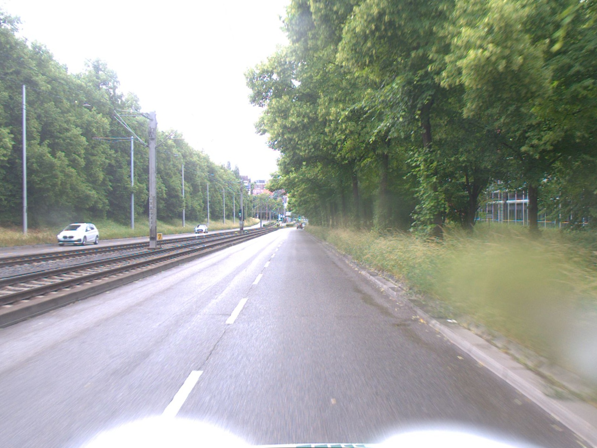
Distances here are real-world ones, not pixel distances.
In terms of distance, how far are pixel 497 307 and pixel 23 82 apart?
152 ft

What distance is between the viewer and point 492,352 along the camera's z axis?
670cm

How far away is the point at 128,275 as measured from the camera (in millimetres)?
15396

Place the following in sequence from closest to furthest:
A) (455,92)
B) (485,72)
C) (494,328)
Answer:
(494,328) → (485,72) → (455,92)

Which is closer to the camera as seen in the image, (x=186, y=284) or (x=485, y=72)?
(x=485, y=72)

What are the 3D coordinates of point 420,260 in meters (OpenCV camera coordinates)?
(2.56, 0.74, 12.59)

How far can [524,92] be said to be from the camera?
1249cm

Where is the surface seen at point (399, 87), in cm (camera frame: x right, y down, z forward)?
(240, -309, 1420)

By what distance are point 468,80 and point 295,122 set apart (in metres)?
13.1

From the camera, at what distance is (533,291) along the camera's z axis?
7.44m

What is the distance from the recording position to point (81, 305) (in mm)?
11016

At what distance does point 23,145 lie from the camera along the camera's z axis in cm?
4594

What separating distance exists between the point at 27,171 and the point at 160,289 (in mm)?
34982

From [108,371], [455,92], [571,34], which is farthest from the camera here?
[455,92]

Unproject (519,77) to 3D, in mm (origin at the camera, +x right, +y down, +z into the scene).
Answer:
(4701, -2981, 12706)

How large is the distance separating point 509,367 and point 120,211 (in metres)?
70.5

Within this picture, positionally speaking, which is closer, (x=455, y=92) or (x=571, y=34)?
(x=571, y=34)

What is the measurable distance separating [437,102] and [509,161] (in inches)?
431

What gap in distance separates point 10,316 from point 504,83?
10114 millimetres

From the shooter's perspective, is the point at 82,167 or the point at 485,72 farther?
the point at 82,167

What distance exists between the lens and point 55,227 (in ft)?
171

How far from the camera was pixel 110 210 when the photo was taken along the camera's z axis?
71.0 m

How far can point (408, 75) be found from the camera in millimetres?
13797
